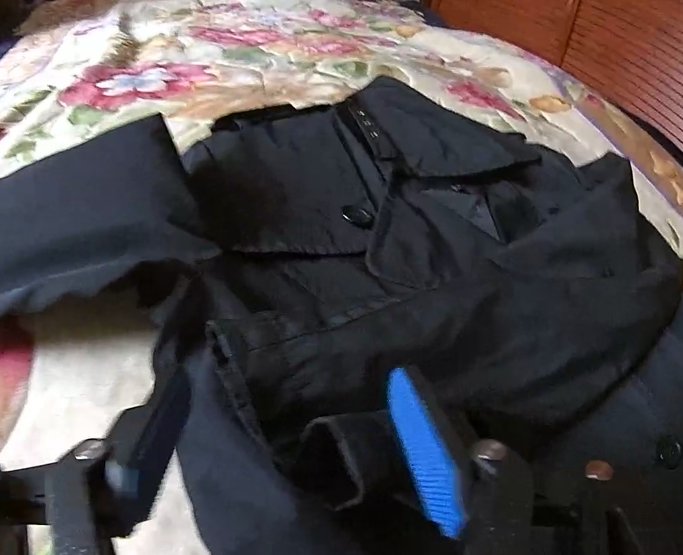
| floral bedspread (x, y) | (184, 57) |
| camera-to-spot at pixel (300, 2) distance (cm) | 96.5 |
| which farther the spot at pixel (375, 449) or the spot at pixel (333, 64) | spot at pixel (333, 64) |
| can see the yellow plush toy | No. |
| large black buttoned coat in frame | Yes. |
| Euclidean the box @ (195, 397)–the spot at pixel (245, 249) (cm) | Not in frame. |
